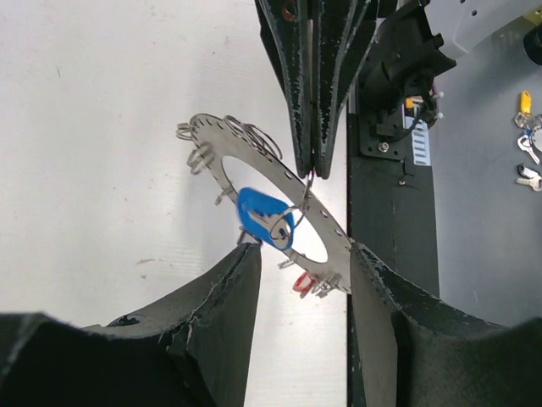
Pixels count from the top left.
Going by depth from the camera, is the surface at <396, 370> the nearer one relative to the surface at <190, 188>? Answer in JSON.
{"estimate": true}
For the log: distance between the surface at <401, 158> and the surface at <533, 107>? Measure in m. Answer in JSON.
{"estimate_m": 0.301}
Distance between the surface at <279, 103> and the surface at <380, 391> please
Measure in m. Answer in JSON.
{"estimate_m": 0.436}
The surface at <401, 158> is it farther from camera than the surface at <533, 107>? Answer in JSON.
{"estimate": false}
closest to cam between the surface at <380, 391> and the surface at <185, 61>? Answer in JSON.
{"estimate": "surface at <380, 391>"}
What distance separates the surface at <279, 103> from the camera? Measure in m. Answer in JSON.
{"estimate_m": 0.483}
